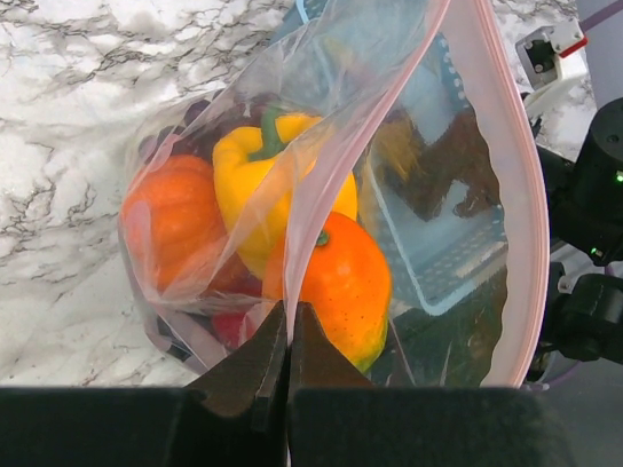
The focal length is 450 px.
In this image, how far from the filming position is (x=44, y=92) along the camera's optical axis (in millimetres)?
336

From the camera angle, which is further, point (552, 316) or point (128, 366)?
point (552, 316)

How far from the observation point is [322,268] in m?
0.16

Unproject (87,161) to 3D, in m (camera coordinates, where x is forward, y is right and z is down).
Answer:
(0.348, -0.173, -0.055)

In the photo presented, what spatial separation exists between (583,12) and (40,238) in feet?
2.48

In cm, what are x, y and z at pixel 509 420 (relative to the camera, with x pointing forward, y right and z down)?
(3.1, 1.4, 1.3)

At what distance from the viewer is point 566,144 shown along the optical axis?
2.065 ft

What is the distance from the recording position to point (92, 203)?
13.73 inches

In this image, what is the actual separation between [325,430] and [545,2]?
0.74 m

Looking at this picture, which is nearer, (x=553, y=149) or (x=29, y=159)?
(x=29, y=159)

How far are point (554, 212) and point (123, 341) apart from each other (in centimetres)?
35.4

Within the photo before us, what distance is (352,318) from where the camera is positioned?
16.1 cm

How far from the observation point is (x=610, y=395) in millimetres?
667

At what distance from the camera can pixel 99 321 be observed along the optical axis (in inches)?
13.68

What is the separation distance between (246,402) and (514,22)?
2.151ft

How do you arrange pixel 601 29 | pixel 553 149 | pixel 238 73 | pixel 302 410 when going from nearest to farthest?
pixel 302 410 < pixel 238 73 < pixel 553 149 < pixel 601 29

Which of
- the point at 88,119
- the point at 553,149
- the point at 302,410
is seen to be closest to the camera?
the point at 302,410

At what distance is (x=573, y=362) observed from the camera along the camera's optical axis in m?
0.63

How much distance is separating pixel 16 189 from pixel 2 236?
35mm

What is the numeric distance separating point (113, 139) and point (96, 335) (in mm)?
155

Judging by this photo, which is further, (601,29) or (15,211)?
(601,29)

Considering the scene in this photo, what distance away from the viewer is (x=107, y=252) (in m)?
0.35

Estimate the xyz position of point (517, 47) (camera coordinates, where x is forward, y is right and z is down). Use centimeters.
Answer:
(34.5, 15.7, -14.2)
